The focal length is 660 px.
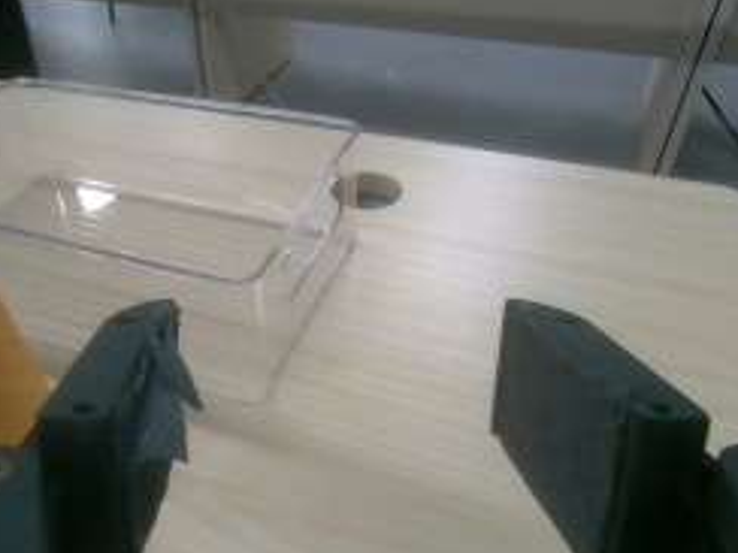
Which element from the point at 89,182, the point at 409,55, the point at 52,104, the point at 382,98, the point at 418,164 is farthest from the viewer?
the point at 382,98

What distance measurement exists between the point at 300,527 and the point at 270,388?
81 millimetres

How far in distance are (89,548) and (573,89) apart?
98.58 inches

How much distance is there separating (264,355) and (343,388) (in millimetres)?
52

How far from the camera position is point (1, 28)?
52.10 inches

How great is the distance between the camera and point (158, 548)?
26.0 cm

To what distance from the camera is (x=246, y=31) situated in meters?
1.823

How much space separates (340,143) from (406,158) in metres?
0.143

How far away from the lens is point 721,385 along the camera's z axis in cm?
36.5

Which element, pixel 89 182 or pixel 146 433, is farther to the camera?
pixel 89 182

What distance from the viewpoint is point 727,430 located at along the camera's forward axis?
0.340 meters

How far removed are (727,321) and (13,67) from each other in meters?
1.472

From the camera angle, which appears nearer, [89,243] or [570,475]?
[570,475]

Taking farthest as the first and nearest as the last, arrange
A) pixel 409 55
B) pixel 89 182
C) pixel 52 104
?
1. pixel 409 55
2. pixel 89 182
3. pixel 52 104

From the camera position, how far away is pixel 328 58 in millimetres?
2466

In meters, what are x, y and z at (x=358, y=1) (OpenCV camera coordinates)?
(-0.028, -0.604, 1.479)

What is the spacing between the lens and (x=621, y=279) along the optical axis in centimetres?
43.3

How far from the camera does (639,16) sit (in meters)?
1.354

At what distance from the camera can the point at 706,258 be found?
45.7 cm

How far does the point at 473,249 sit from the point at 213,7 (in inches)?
55.30

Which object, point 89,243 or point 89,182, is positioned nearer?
point 89,243

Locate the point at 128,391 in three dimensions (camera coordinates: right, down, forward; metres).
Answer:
(-0.028, 0.014, 0.074)

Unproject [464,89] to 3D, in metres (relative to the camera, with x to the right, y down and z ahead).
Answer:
(0.312, -0.634, 2.322)
